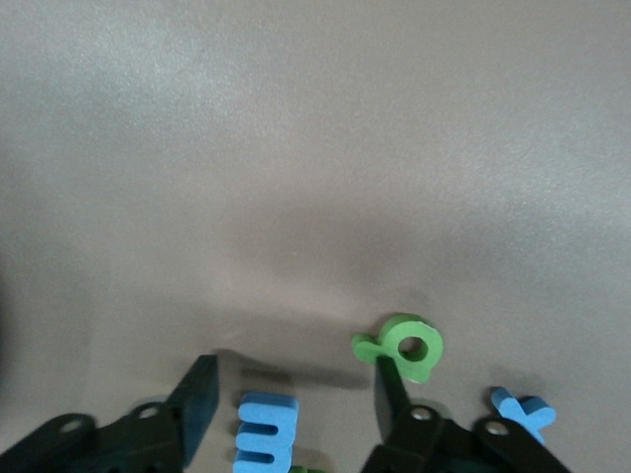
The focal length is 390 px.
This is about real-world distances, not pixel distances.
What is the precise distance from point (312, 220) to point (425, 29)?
78 millimetres

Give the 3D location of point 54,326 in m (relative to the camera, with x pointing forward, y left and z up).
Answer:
(0.159, 0.106, -0.037)

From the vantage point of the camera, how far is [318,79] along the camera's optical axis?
0.139 meters

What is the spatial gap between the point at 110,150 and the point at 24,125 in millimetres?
32

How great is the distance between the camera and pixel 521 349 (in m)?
0.159

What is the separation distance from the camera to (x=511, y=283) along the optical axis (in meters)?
0.153

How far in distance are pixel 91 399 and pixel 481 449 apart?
0.504ft

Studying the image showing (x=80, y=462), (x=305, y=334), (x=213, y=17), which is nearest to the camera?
(x=80, y=462)

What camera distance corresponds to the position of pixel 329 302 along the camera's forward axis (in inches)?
6.12

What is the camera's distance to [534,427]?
15.7 centimetres

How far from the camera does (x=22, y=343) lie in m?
0.160

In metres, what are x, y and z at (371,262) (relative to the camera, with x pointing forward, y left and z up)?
(0.152, -0.022, -0.010)

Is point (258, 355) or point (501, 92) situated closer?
point (501, 92)

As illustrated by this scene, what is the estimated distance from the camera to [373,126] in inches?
5.60

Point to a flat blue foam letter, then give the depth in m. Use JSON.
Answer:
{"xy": [264, 439], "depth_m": 0.160}

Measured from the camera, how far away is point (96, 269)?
0.154 m

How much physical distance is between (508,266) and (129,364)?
0.522ft

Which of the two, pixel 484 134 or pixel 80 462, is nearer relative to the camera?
pixel 80 462
